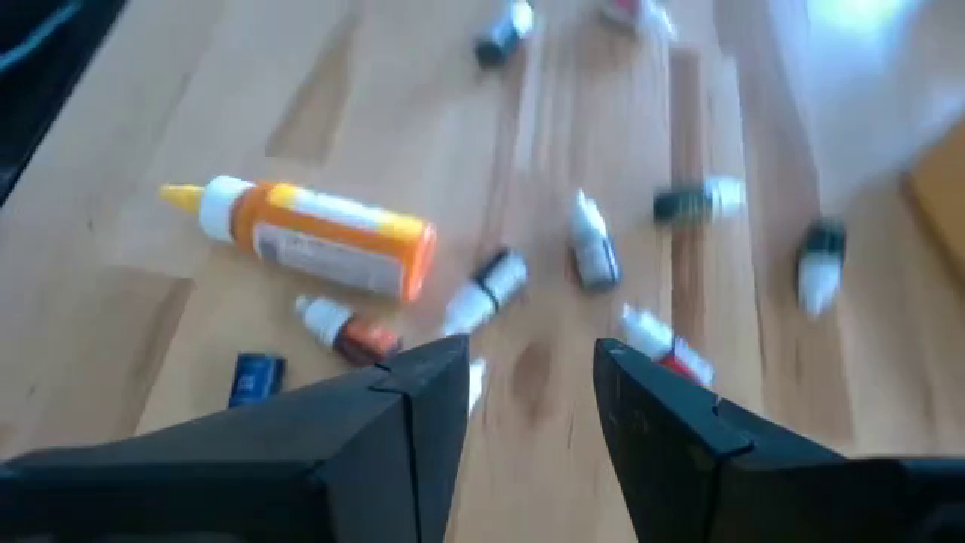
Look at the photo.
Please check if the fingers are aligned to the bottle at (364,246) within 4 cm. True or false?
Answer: False.
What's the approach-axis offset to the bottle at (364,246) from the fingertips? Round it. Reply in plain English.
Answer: Close to 9 cm.
